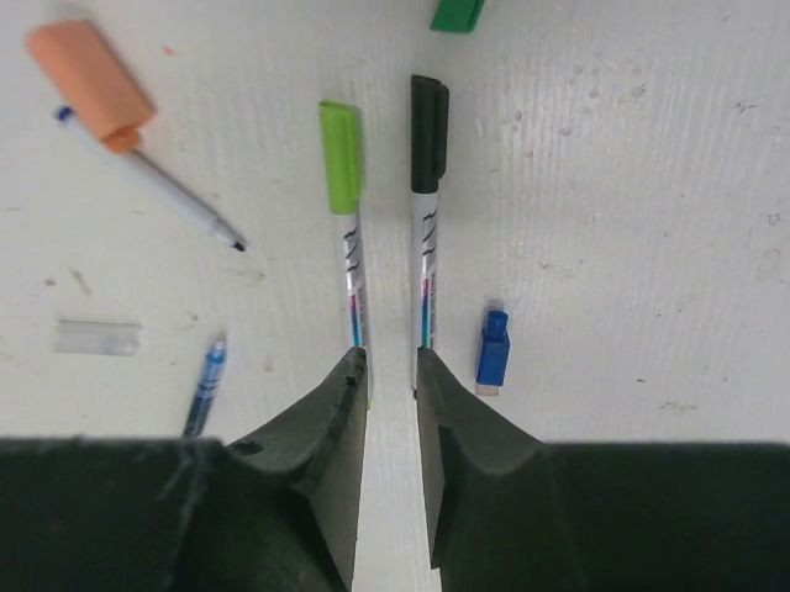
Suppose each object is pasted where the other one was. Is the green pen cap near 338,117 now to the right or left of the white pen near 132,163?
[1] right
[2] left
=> [2] left
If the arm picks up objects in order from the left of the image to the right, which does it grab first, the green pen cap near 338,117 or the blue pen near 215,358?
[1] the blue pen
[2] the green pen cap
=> [1] the blue pen
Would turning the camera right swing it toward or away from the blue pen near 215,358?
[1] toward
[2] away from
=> [2] away from
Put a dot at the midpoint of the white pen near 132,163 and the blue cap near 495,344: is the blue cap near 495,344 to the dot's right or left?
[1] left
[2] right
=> [2] right
